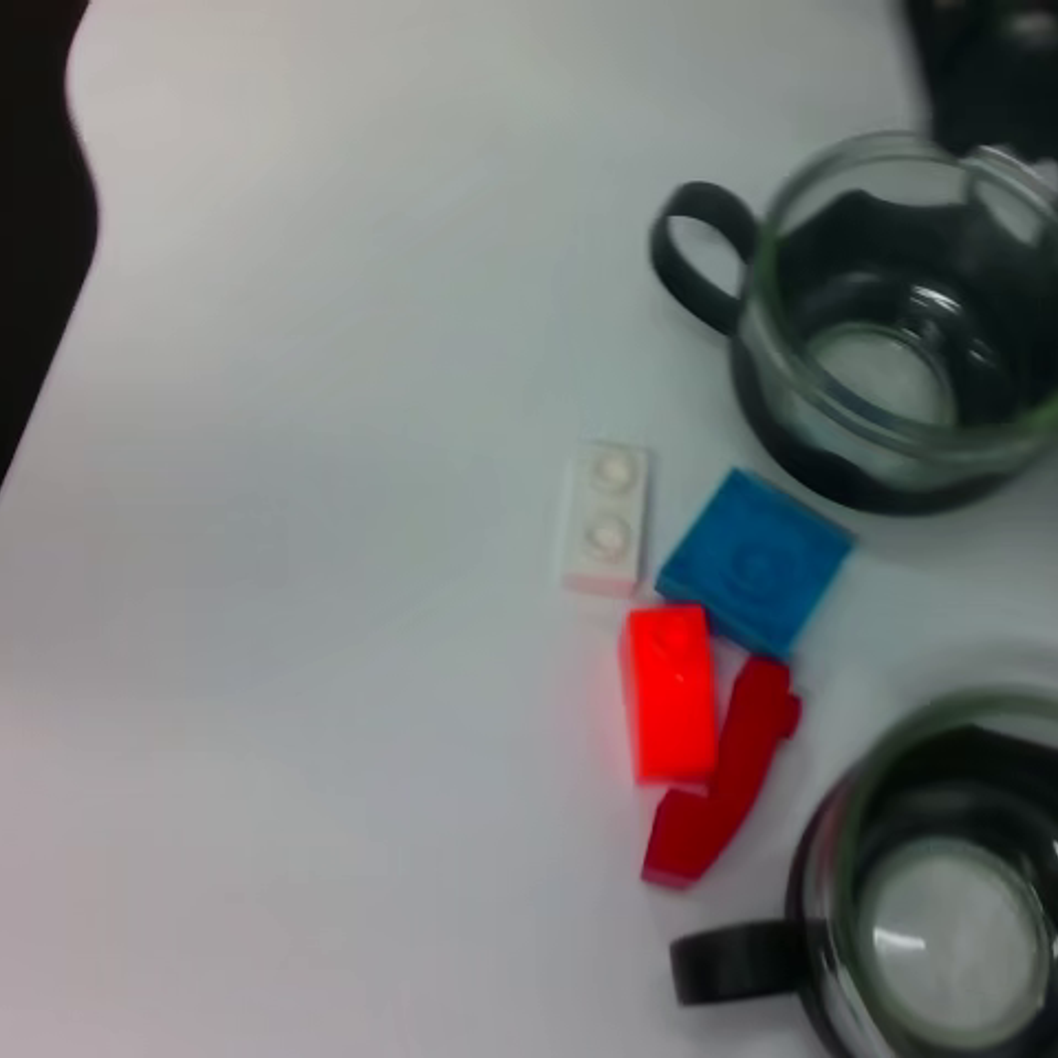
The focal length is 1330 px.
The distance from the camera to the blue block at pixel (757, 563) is 282 mm.
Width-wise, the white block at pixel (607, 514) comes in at 16 mm.
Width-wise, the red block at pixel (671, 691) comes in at 17 mm.
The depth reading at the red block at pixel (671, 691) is 264 mm.
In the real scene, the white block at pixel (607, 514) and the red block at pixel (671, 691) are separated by 46 mm, point to point.
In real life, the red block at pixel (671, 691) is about 36 mm long.
